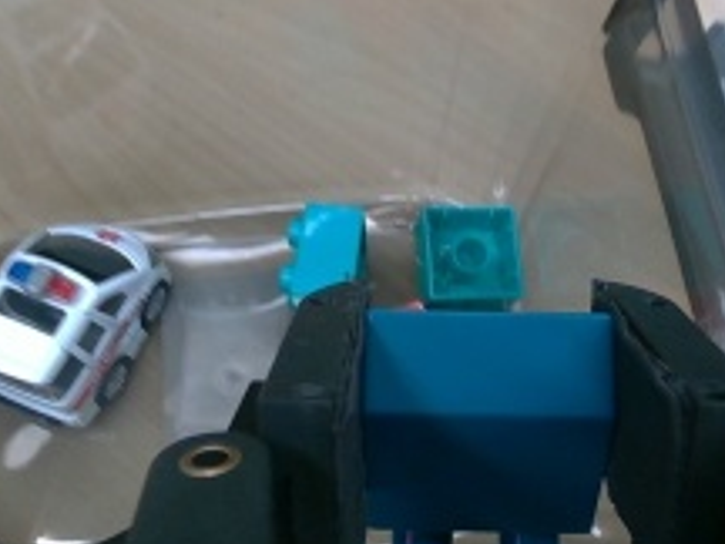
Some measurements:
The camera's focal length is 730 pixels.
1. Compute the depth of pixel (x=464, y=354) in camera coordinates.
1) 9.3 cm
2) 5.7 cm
1
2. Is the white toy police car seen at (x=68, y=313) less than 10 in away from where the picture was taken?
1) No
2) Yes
2
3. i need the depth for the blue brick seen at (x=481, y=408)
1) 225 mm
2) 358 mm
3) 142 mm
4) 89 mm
4
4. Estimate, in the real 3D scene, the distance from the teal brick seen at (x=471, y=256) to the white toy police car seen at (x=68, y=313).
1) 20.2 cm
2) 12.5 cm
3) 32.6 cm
2
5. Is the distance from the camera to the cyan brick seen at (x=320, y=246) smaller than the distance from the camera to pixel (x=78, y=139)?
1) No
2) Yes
2
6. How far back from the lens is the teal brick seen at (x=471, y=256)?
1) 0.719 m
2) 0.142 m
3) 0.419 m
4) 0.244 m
4
